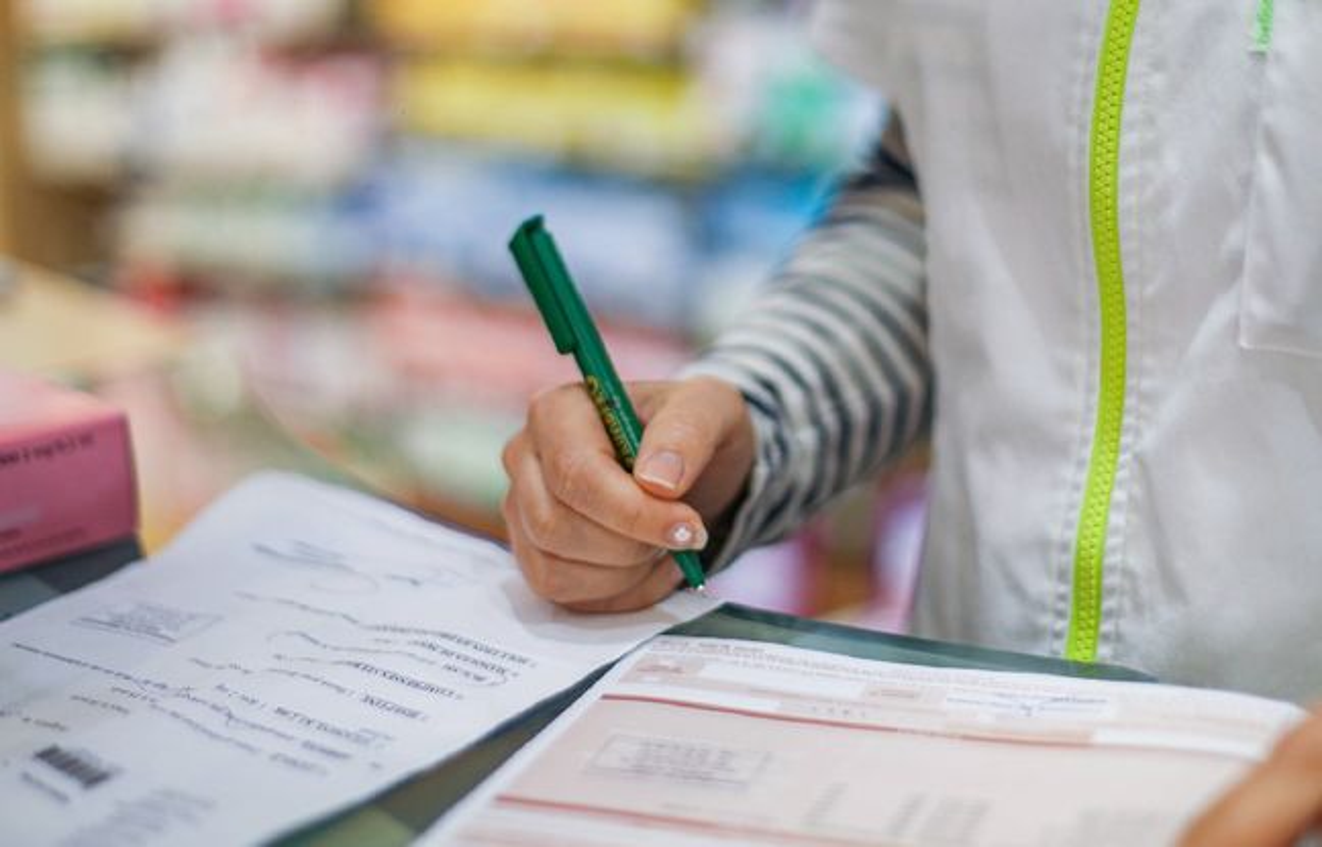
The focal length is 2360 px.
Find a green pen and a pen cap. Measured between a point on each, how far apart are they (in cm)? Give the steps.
Green pen: pixel (584, 350), depth ≈ 83.8 cm
Pen cap: pixel (545, 280), depth ≈ 83.0 cm
Gap across the image ≈ 2.8 cm
Depth gap = 83.8 - 83.0 = 0.8 cm
Straight-line distance = sqrt(gap across the image^2 + depth gap^2) = sqrt(2.8^2 + 0.8^2) = 2.9 cm
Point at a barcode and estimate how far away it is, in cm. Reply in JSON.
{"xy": [76, 766], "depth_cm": 70.6}
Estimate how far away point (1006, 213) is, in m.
0.904
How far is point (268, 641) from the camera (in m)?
0.791
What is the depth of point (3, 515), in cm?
86.5
